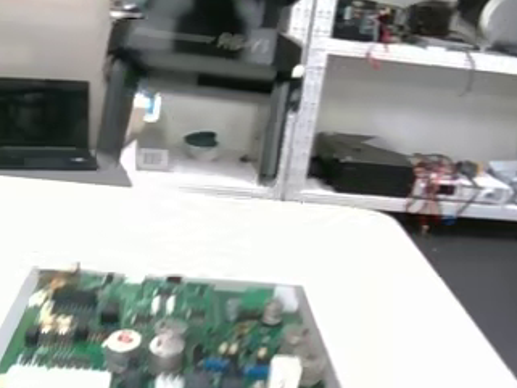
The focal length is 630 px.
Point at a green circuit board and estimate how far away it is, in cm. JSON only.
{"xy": [232, 346], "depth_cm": 36.7}
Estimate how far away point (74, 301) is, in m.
0.393
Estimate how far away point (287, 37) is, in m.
0.368
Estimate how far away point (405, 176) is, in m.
2.751
